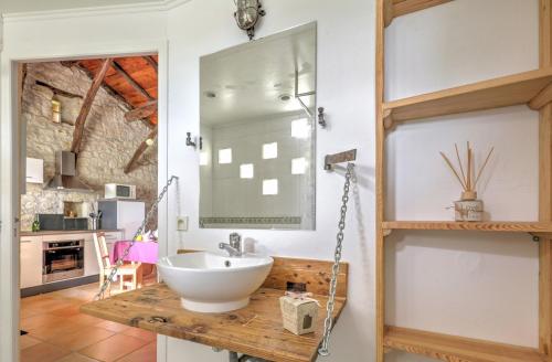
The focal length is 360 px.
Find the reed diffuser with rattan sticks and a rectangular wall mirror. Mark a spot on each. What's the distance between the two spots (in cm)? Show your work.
Reed diffuser with rattan sticks: pixel (467, 184), depth: about 124.2 cm
Rectangular wall mirror: pixel (259, 134), depth: about 172.8 cm
Offset across the image: about 77.2 cm
Depth offset = 172.8 - 124.2 = 48.6 cm
Total distance = sqrt(offset across the image^2 + depth offset^2) = sqrt(77.2^2 + 48.6^2) = 91.2 cm
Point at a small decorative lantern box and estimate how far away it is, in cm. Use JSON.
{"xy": [299, 312], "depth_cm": 108.8}
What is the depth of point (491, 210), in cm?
123.9
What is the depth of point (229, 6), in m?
1.80
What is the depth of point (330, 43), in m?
1.55
